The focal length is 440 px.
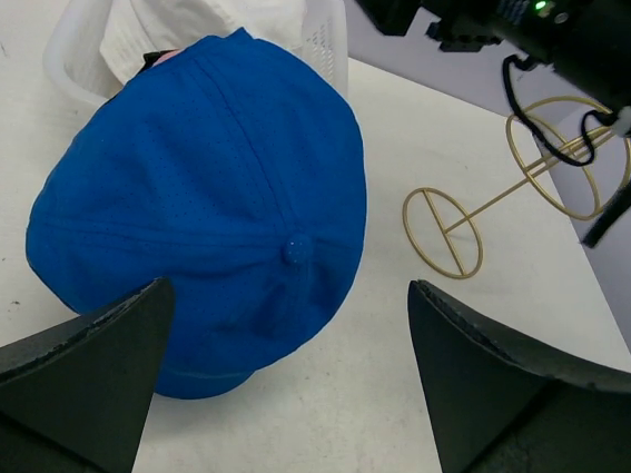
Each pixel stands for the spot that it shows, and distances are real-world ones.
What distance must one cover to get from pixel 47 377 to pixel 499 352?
0.08 metres

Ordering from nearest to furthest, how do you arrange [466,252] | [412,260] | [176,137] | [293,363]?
[176,137] → [293,363] → [412,260] → [466,252]

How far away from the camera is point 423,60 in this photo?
2.443ft

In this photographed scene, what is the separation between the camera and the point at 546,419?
65mm

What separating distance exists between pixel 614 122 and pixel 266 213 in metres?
0.18

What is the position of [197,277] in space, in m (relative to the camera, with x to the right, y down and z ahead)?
(-0.051, 0.018, 0.189)

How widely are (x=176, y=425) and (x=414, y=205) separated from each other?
41.5 cm

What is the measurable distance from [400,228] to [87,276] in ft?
1.44

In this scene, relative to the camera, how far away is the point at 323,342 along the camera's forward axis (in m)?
0.44

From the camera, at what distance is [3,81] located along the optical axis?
1.306 feet

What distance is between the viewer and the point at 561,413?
6.1cm

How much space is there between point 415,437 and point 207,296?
34.2 cm

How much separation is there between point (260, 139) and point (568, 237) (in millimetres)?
772

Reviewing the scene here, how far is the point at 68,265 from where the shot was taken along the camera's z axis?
195mm

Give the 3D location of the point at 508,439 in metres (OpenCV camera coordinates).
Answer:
(0.034, 0.036, 0.077)

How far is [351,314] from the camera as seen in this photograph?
47.4 cm

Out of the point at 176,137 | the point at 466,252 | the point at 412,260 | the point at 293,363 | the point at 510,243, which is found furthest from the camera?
the point at 510,243

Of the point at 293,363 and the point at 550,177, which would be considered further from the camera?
the point at 550,177

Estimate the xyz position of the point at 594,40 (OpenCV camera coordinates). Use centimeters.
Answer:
(13.6, -9.5, 21.3)

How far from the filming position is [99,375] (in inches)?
3.75

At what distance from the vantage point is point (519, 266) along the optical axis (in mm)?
673

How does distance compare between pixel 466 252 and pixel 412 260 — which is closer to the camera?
pixel 412 260

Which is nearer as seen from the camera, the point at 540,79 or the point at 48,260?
the point at 48,260
